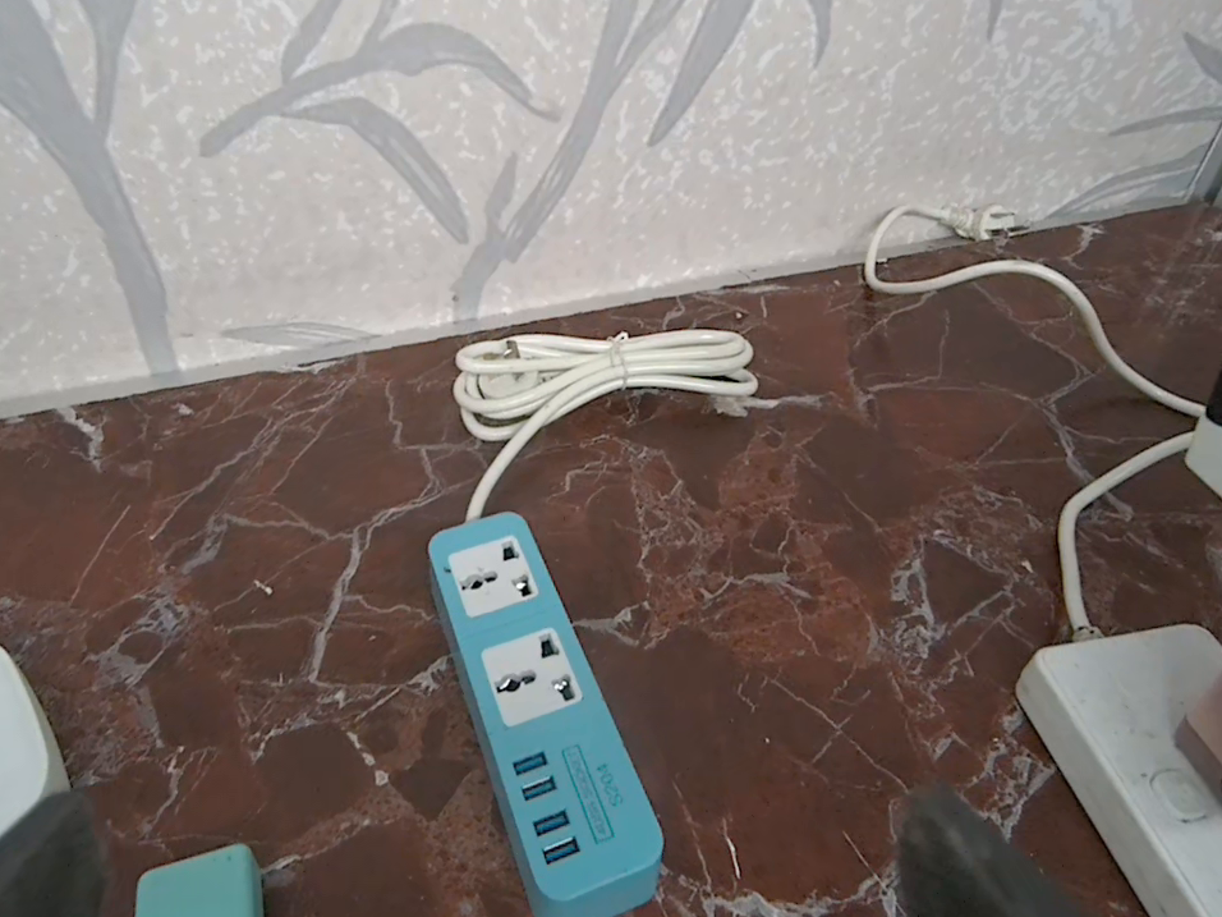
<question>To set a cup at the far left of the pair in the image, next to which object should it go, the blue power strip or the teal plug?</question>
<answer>the teal plug</answer>
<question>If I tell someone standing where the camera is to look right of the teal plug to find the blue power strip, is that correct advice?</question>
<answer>yes</answer>
